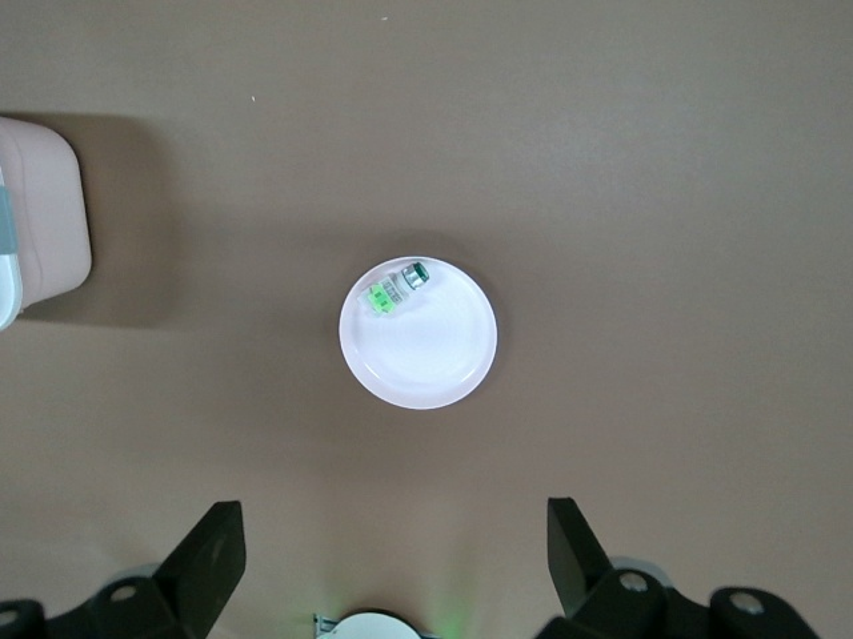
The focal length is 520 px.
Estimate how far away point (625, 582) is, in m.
0.103
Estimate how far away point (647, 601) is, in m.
0.098
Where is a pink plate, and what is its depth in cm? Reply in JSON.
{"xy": [433, 353], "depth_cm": 61.9}
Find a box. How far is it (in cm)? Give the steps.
Location: (41, 213)
Edge pixels: (45, 127), (45, 298)
Size in pixels = 298 - 127 = 171 px
Real size ≈ 19.4 cm
Distance = focal length · real size / size in pixels = 520 · 19.4 / 171 = 59.0 cm
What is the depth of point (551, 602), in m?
0.691
